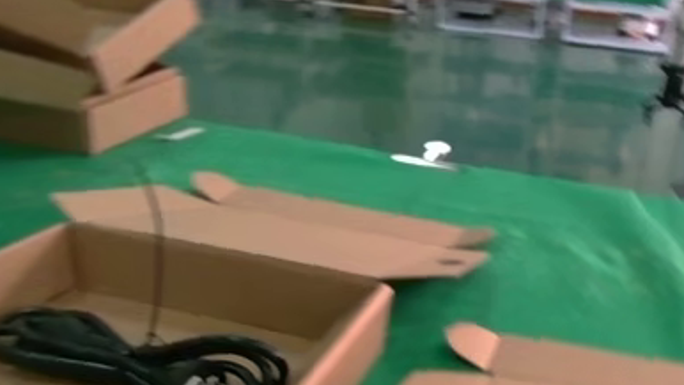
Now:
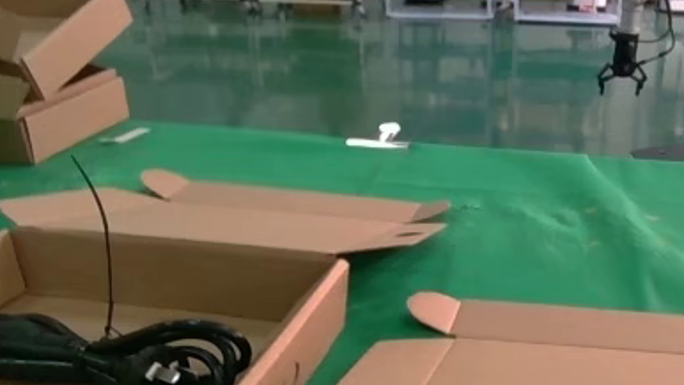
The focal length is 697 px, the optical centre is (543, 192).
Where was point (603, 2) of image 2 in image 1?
[652, 30]
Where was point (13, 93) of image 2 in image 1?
[78, 85]
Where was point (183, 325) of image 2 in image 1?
[224, 340]
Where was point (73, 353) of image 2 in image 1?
[115, 357]
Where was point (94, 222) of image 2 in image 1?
[146, 223]
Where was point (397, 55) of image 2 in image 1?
[443, 67]
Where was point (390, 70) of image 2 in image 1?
[435, 81]
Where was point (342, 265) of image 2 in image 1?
[385, 290]
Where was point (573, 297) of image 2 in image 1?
[613, 342]
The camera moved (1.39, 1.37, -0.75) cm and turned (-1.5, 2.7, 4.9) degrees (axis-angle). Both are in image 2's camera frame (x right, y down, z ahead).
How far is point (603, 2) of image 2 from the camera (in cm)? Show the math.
Same point in image 1: (652, 30)
Lens distortion: small
Without the rotation = (652, 30) rotated by (1.5, -2.7, -4.9) degrees = (604, 4)
Shift in y = 4 - 2 = 2 px, too small to triangulate
Depth by eye ≈ 493.0 cm
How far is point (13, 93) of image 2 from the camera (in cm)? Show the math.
Same point in image 1: (78, 85)
Lens distortion: too large to triangulate
Depth by eye ≈ 67.3 cm
